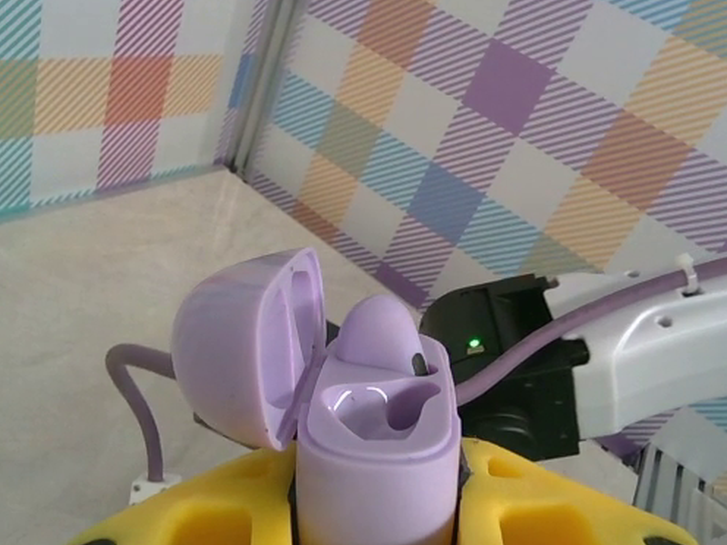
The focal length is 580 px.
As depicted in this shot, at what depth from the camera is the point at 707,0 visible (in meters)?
0.571

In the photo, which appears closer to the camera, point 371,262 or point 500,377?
point 500,377

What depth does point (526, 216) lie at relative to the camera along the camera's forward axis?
74.0cm

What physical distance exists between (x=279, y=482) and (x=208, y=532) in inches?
0.40

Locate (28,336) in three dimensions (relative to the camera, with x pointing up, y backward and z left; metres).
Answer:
(-0.057, -0.521, 0.302)

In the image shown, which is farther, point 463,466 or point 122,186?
point 122,186

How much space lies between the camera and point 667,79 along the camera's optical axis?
0.611m

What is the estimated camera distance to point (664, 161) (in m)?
0.637

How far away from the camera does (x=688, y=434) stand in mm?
717

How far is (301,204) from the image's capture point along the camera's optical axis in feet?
3.051

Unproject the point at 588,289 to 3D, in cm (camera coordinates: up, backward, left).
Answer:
(-0.8, -26.1, -10.3)

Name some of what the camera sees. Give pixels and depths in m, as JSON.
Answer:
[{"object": "small green light", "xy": [474, 342], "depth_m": 0.255}, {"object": "lilac bud", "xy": [381, 333], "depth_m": 0.087}, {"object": "lid", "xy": [242, 349], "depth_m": 0.068}, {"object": "lilac charging case", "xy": [374, 473], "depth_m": 0.063}]

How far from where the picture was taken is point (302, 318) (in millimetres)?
89

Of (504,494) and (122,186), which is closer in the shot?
(504,494)

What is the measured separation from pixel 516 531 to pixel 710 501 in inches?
30.98

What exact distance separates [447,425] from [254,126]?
0.885 metres

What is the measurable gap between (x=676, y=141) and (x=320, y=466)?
2.238 ft

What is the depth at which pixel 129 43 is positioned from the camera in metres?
0.659
